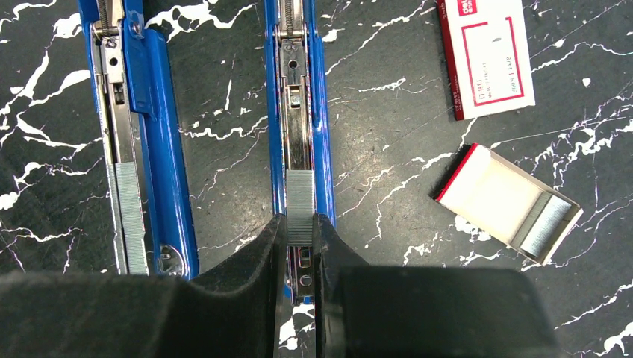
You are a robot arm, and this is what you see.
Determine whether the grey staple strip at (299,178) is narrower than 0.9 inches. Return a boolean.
True
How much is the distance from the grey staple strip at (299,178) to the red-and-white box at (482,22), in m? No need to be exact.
About 0.13 metres.
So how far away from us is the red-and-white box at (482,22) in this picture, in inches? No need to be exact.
About 7 inches.
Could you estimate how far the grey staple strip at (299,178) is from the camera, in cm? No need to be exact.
About 15 centimetres.
